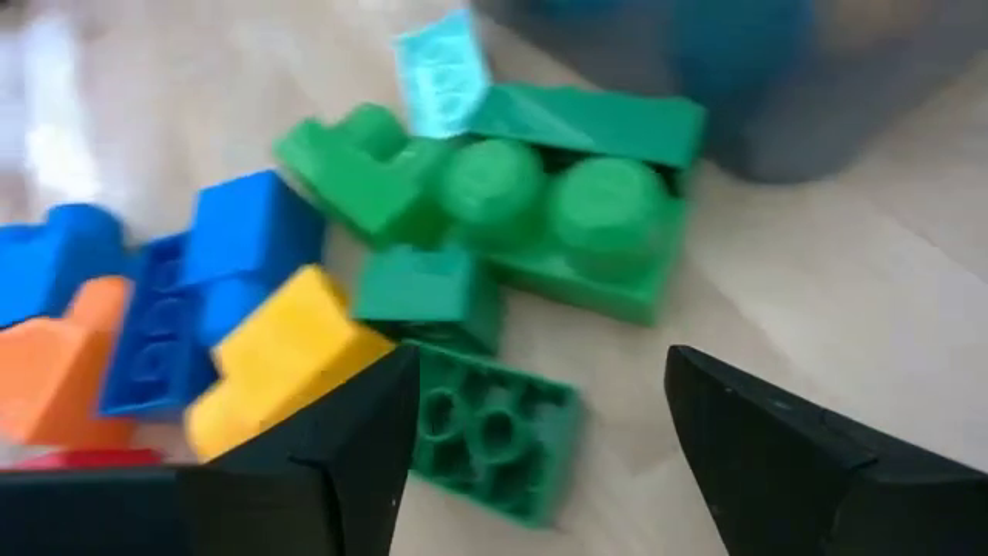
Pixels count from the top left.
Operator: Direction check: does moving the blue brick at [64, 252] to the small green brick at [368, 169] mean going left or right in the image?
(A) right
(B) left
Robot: A
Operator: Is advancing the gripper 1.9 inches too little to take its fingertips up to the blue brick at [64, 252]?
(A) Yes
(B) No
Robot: A
